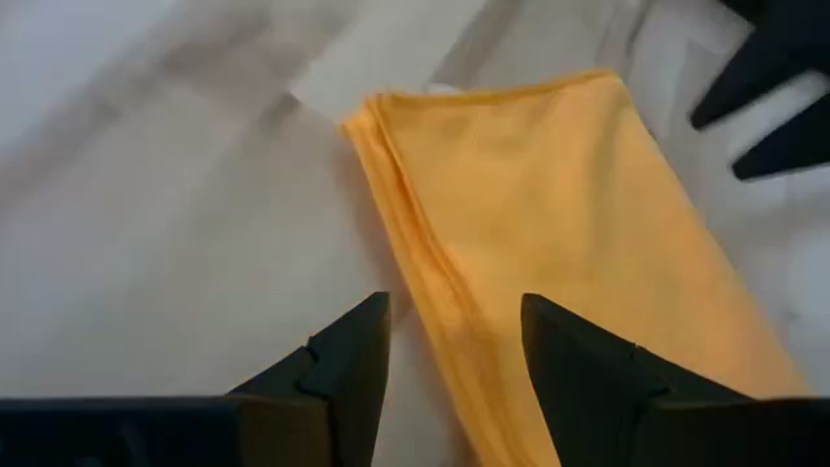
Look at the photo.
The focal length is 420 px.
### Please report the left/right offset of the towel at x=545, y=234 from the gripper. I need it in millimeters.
right 40 millimeters

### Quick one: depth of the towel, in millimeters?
168 millimeters

